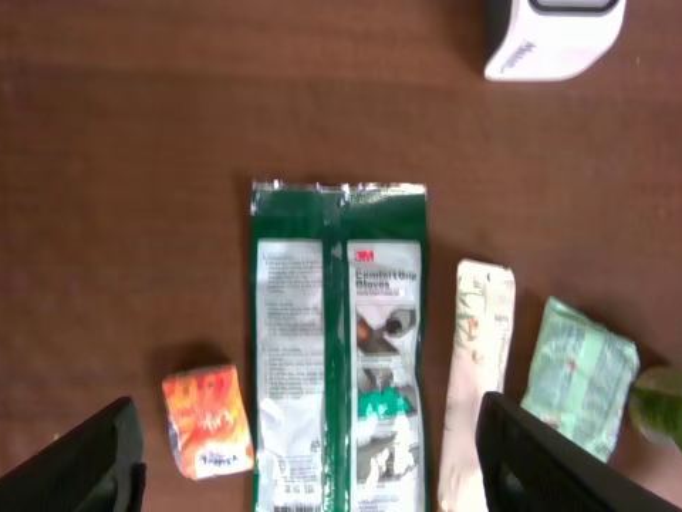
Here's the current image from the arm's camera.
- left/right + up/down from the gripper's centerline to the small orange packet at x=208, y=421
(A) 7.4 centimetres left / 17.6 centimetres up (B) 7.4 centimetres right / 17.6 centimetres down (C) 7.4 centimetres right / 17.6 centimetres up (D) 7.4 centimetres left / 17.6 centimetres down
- D
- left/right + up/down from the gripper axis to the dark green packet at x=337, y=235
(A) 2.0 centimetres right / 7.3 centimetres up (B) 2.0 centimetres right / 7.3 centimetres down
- B
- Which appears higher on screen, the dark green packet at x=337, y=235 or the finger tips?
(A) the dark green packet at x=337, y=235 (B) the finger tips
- A
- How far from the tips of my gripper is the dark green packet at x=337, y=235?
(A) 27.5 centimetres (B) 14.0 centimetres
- A
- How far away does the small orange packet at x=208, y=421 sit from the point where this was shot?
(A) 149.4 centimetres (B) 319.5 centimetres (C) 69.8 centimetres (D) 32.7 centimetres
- D
